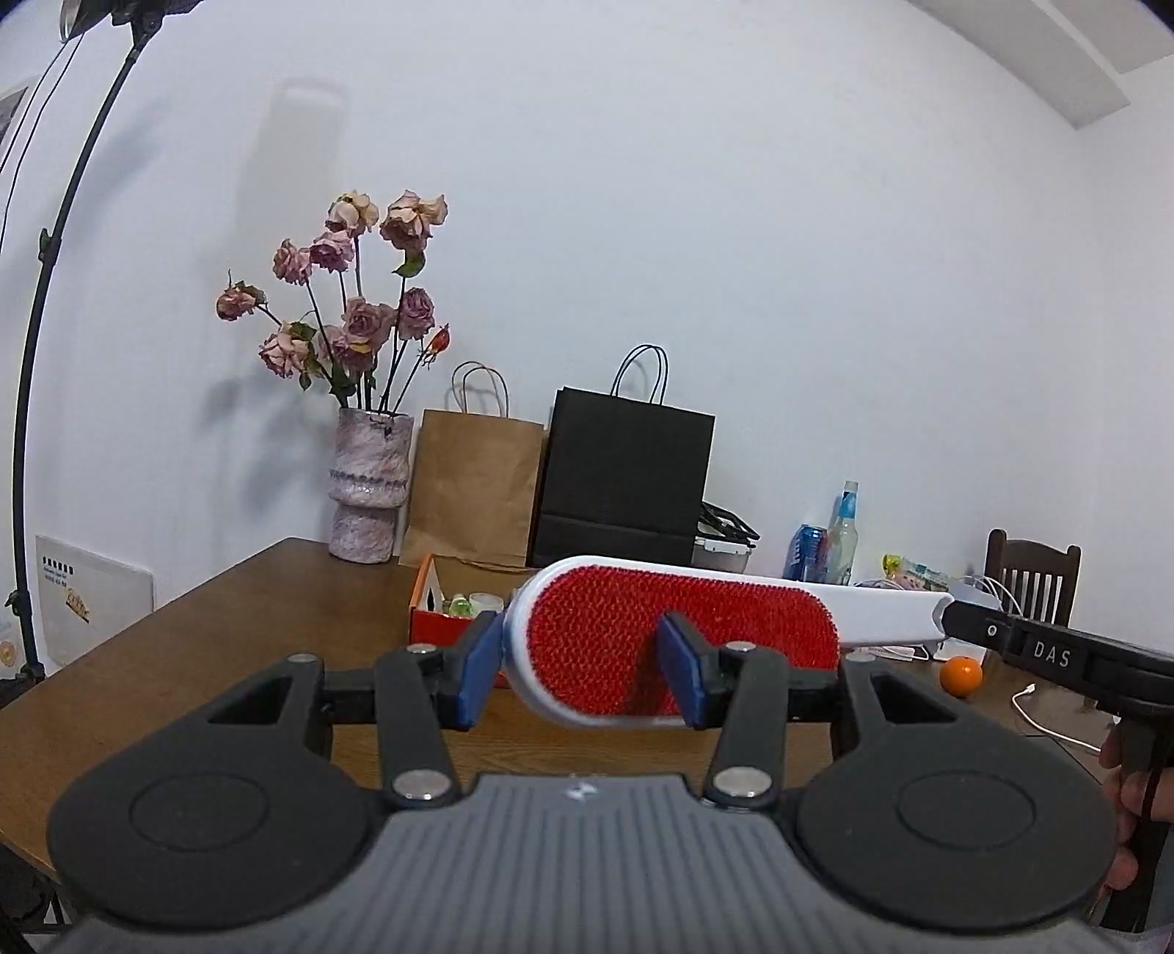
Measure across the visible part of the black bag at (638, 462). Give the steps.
Actual size ≈ 25.9 cm
Edges: (546, 449), (707, 473)
Apparent size = √((707 − 546)² + (473 − 449)²) = 163 px
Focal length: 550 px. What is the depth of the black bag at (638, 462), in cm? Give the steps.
Distance = focal length × actual size / apparent size = 550 × 25.9 / 163 = 87.4 cm
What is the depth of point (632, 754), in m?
0.415
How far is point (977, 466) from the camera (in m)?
1.069
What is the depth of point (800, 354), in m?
0.985
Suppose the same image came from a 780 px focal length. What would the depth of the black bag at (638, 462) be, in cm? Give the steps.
Distance = focal length × actual size / apparent size = 780 × 25.9 / 163 = 123.9 cm
